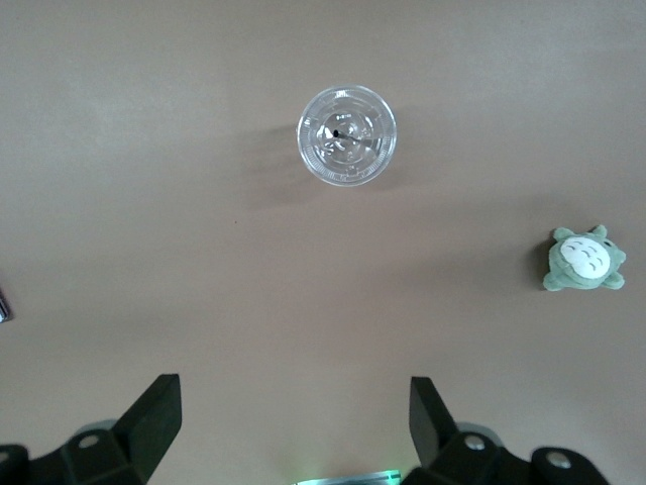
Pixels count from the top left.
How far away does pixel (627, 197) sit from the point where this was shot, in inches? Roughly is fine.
approx. 22in
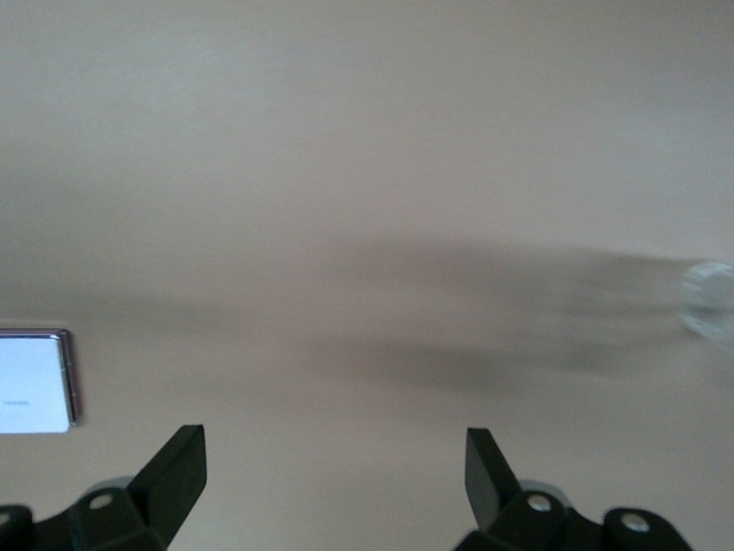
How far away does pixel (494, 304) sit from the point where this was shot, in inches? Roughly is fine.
approx. 14in
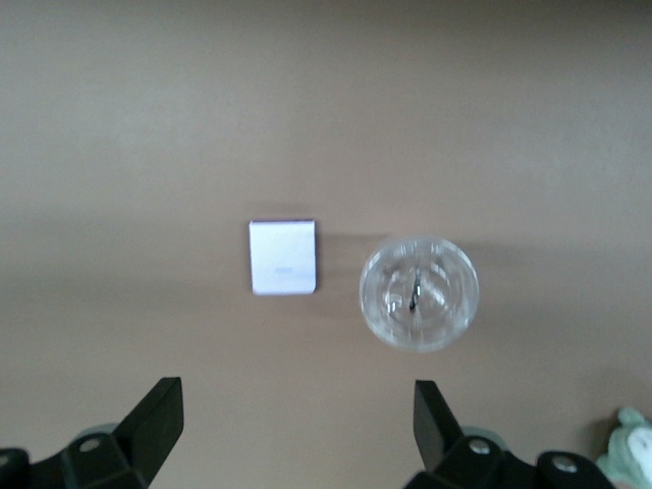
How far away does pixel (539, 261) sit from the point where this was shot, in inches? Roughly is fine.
approx. 18in
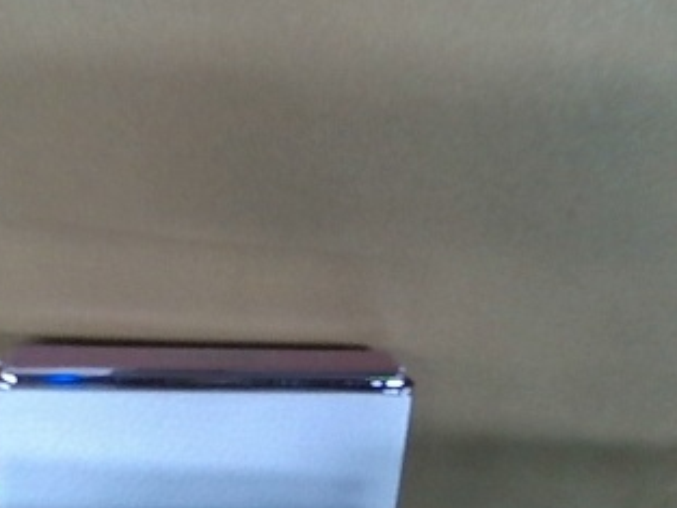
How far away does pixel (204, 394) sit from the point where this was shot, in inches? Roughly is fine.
approx. 6in
